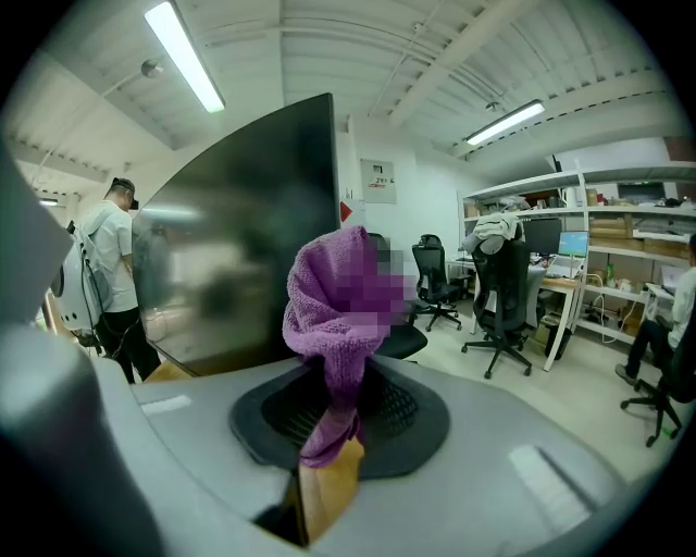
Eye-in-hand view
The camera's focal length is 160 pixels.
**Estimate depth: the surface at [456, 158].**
7.4 ft

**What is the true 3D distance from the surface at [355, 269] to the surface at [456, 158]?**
11.8 ft

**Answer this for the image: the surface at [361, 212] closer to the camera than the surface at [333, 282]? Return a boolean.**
false

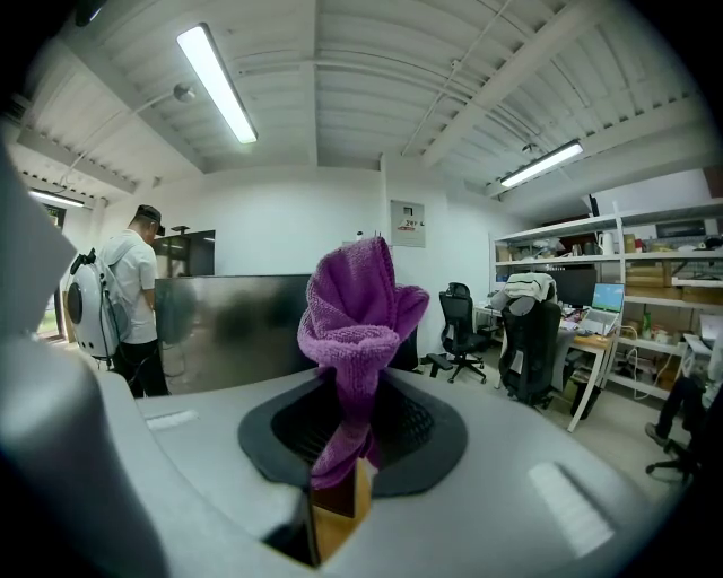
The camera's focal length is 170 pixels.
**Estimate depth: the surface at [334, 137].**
5.3 ft

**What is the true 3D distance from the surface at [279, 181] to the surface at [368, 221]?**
4.1 ft

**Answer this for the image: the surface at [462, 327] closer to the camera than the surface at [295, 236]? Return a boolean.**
true

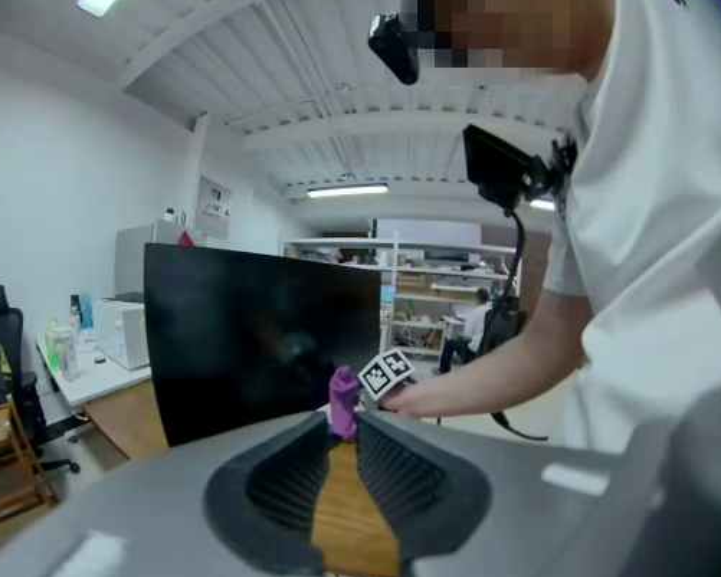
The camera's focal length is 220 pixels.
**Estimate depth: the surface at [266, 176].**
9.7 ft

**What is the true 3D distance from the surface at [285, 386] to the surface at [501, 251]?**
11.9 ft

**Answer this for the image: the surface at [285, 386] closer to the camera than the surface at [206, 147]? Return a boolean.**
true

